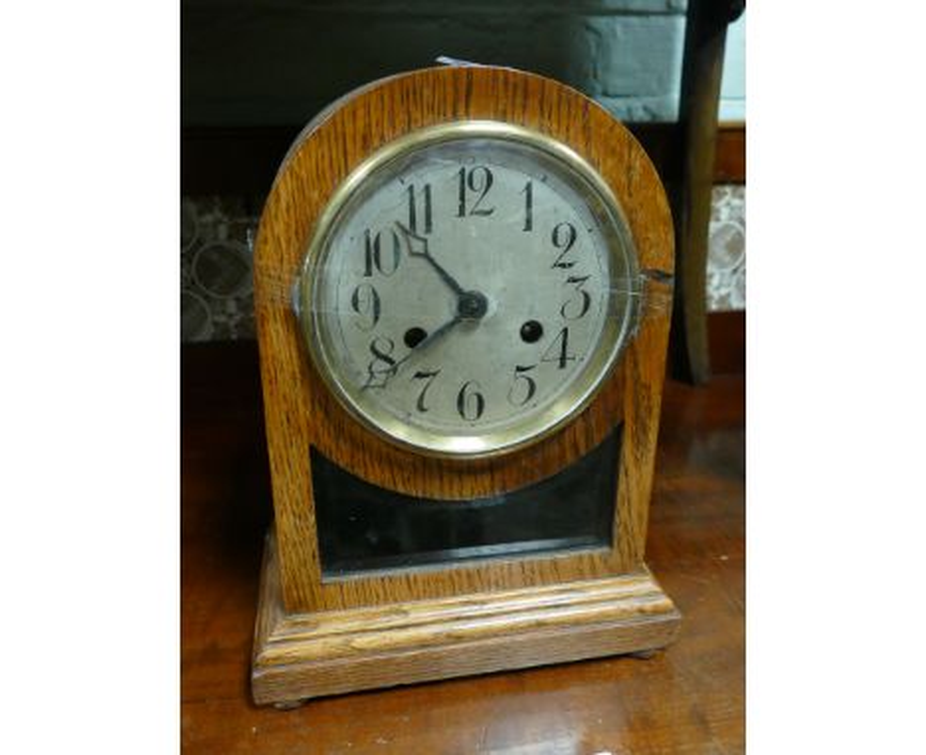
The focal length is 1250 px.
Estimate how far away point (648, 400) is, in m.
0.614
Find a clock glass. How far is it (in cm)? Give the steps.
Position in the image: (467, 287)
Edges: (337, 394), (602, 180)
Size in the image = sqrt((602 - 337)**2 + (394 - 180)**2) = 341 px
Physical size ~ 15.7 cm
Distance = focal length * physical size / size in the image = 1250 * 15.7 / 341 = 57.6 cm
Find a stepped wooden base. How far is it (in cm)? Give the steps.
Position in the image: (450, 635)
Edges: (256, 655), (679, 615)
Size in the image = sqrt((679 - 256)**2 + (655 - 615)**2) = 425 px
Physical size ~ 21.1 cm
Distance = focal length * physical size / size in the image = 1250 * 21.1 / 425 = 62.1 cm
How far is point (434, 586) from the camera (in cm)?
62.2
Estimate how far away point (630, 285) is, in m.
0.589
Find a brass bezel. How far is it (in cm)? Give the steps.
Position in the image: (582, 378)
Edges: (317, 370), (626, 228)
Size in the image = sqrt((626 - 317)**2 + (370 - 228)**2) = 340 px
Physical size ~ 16.1 cm
Distance = focal length * physical size / size in the image = 1250 * 16.1 / 340 = 59.2 cm
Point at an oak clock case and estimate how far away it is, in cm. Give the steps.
Position in the image: (460, 388)
Edges: (430, 678), (489, 68)
Size in the image = sqrt((489 - 430)**2 + (678 - 68)**2) = 613 px
Physical size ~ 29.2 cm
Distance = focal length * physical size / size in the image = 1250 * 29.2 / 613 = 59.5 cm
